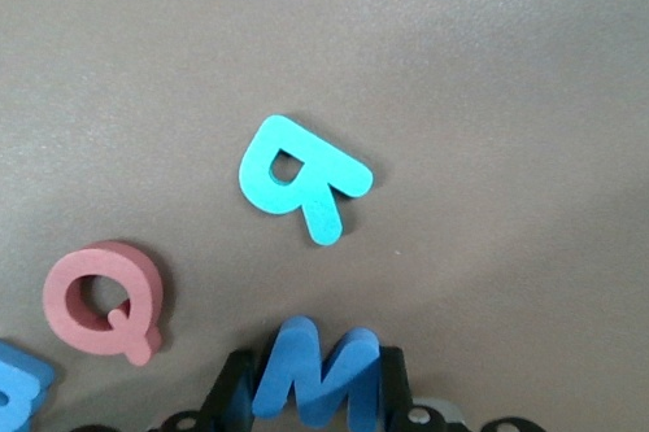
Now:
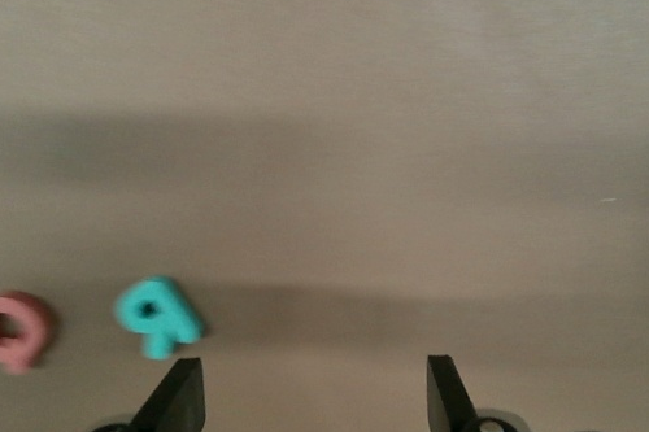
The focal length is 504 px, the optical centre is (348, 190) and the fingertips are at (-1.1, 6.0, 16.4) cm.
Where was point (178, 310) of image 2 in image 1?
[330, 146]
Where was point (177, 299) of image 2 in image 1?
[320, 135]
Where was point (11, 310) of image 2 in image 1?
[104, 268]
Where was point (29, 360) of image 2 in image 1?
[150, 336]
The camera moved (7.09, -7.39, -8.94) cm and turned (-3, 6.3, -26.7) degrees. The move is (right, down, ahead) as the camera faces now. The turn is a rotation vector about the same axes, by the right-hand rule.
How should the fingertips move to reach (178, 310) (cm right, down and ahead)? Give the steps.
In image 1: (330, 146)
Lens distortion: small
With the camera's turn undone = (330, 146) rotated by (3, -6.3, 26.7) degrees = (304, 103)
Parallax in y = 103 - 310 = -207 px
Pixels from centre = 103 - 190 = -87 px
Depth = (focal length * move down - pixels from centre * move ahead) / parallax = (504 * (-7.39) - (-87) * (-8.94)) / (-207) = (-3724.56 - 777.78) / (-207) = -4502.34 / (-207) = 21.8 cm
Right of the camera = (x - centre x) * depth / focal length = (178 - 348) * 21.8 / 504 = -7.4 cm
Down from the camera = (y - centre y) * depth / focal length = (310 - 190) * 21.8 / 504 = 5.2 cm
From the fingertips = (right, down, depth) - fingertips = (-7.4, 5.2, 21.8) - (-1.1, 6.0, 16.4) = (-6.3, -0.8, 5.4) cm
Is that point where the fingertips would close? no
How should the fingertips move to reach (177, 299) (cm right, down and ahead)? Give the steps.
In image 1: (320, 135)
Lens distortion: small
With the camera's turn undone = (320, 135) rotated by (3, -6.3, 26.7) degrees = (300, 89)
Parallax in y = 89 - 299 = -210 px
Pixels from centre = 89 - 190 = -101 px
Depth = (focal length * move down - pixels from centre * move ahead) / parallax = (504 * (-7.39) - (-101) * (-8.94)) / (-210) = (-3724.56 - 902.94) / (-210) = -4627.5 / (-210) = 22.0 cm
Right of the camera = (x - centre x) * depth / focal length = (177 - 348) * 22.0 / 504 = -7.5 cm
Down from the camera = (y - centre y) * depth / focal length = (299 - 190) * 22.0 / 504 = 4.8 cm
From the fingertips = (right, down, depth) - fingertips = (-7.5, 4.8, 22.0) - (-1.1, 6.0, 16.4) = (-6.4, -1.2, 5.6) cm
Is that point where the fingertips would close? no
